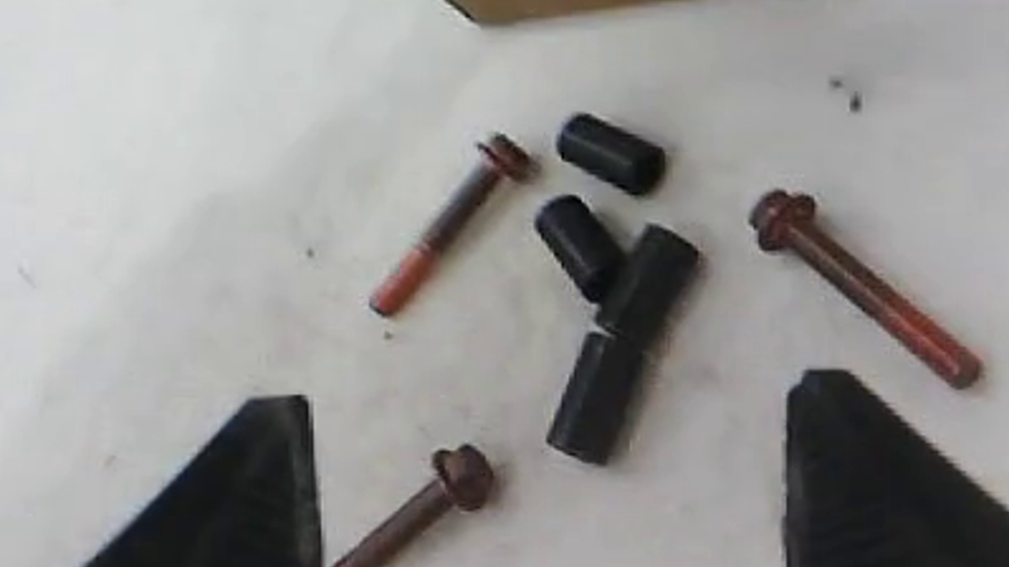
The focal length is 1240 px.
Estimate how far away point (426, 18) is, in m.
0.487
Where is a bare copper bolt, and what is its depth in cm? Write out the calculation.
Location: (782, 216)
Edges: (761, 199), (958, 389)
Apparent size = sqrt((958 - 761)^2 + (389 - 199)^2) = 274 px
Physical size: about 7.1 cm
Depth = focal length * physical size / apparent size = 1240 * 7.1 / 274 = 32.1 cm
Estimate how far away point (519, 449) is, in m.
0.364
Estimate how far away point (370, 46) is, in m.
0.497
